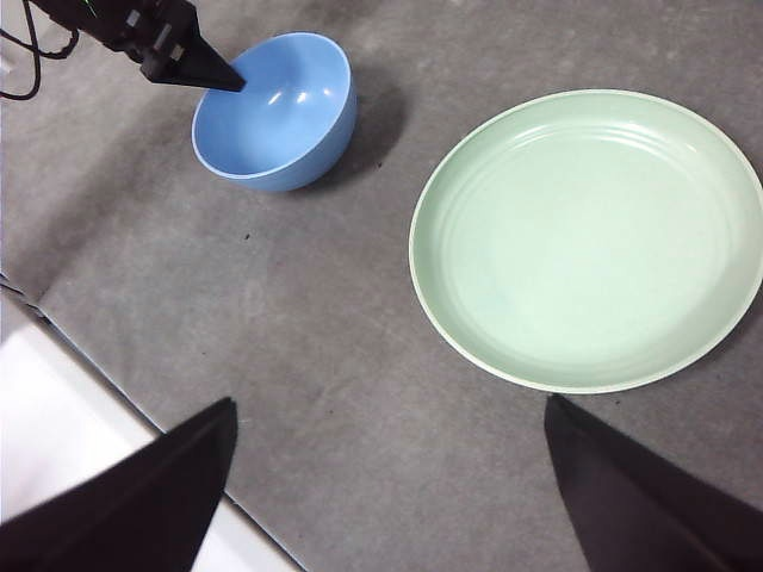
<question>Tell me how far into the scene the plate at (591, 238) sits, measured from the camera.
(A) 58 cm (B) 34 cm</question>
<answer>B</answer>
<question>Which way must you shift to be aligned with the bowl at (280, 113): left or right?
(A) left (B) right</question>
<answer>A</answer>
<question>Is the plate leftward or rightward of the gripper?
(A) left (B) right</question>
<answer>B</answer>
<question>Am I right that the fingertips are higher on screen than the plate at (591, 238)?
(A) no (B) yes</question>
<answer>A</answer>
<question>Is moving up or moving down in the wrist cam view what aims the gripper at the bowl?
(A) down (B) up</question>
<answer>B</answer>
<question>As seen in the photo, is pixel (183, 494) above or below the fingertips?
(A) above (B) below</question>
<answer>B</answer>
